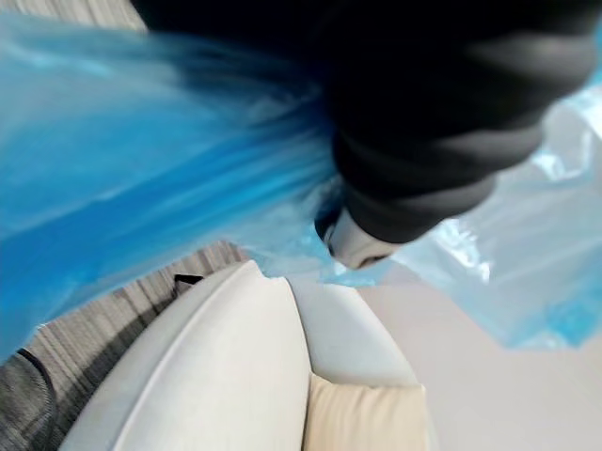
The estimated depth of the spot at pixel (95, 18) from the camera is 781 mm.
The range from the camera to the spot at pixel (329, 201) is 105 mm.
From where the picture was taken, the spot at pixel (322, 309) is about 816 mm away.
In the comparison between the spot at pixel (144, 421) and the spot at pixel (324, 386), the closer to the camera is the spot at pixel (144, 421).
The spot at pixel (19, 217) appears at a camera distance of 76 mm.
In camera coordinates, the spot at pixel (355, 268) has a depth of 116 mm.
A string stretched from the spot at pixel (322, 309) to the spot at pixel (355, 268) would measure 730 mm.
